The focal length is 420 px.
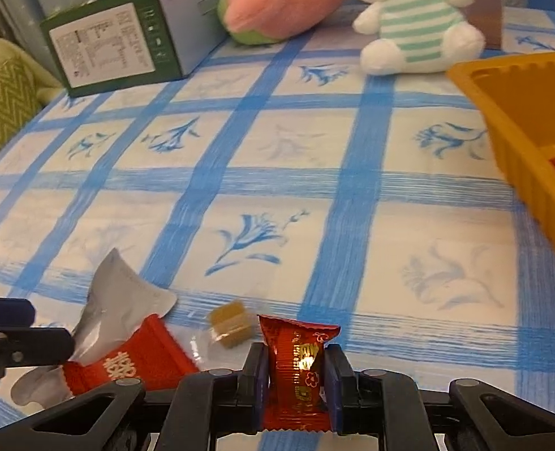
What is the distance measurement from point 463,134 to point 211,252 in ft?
0.67

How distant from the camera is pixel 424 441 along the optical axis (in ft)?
0.21

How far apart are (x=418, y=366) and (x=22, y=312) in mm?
210

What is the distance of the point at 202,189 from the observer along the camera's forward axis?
31.7cm

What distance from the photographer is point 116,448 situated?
0.214ft

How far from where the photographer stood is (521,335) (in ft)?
0.60

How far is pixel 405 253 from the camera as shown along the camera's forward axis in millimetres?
236

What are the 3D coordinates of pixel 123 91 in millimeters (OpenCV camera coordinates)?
(-199, -175, 504)

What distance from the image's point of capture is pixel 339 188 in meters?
0.28

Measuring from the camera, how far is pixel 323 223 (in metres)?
0.27

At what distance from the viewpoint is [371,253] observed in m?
0.24

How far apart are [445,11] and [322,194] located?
0.681 feet

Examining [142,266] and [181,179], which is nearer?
[142,266]

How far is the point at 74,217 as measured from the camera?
1.104 feet

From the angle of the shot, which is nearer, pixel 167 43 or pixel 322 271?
pixel 322 271

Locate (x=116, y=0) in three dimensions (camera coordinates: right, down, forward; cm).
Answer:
(-18.8, -26.3, 41.9)

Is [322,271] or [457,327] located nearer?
[457,327]

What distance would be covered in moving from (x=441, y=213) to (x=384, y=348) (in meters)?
0.10

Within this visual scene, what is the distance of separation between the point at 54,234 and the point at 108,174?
75 mm

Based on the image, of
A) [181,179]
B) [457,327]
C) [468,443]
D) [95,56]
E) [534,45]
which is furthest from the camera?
[95,56]

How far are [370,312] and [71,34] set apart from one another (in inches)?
19.73

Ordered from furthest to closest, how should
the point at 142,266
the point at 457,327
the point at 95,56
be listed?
1. the point at 95,56
2. the point at 142,266
3. the point at 457,327

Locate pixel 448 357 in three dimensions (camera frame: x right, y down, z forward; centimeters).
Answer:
(8.3, 6.3, 18.6)
